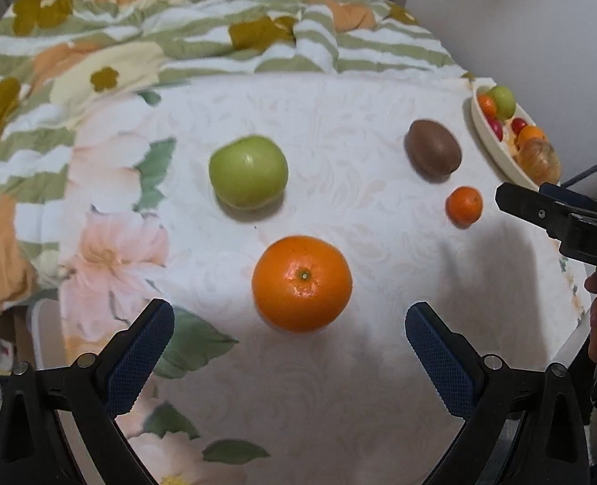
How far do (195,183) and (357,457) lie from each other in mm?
240

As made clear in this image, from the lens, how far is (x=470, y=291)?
21.5cm

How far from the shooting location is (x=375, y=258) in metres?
0.207

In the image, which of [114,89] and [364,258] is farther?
[114,89]

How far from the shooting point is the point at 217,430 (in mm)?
146

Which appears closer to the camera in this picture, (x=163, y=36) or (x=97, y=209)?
(x=97, y=209)

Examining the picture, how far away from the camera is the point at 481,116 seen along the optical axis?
263mm

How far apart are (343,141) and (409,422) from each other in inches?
9.69

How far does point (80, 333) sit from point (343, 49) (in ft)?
2.622

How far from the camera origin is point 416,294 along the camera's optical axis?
0.668 ft

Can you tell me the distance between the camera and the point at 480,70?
0.743 metres

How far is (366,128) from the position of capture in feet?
0.824

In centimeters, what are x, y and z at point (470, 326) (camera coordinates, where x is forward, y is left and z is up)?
(20.3, -15.2, -7.7)

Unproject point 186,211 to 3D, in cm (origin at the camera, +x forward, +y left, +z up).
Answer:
(19.0, 8.1, 2.2)

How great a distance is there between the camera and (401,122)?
0.266 metres

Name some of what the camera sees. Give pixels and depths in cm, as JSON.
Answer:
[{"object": "white floral cloth", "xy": [337, 419], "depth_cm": 16.2}, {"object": "green apple", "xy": [248, 178], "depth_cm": 16.1}, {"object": "large orange", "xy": [302, 283], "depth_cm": 14.5}]

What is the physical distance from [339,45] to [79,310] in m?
0.801

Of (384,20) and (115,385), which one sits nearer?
(115,385)
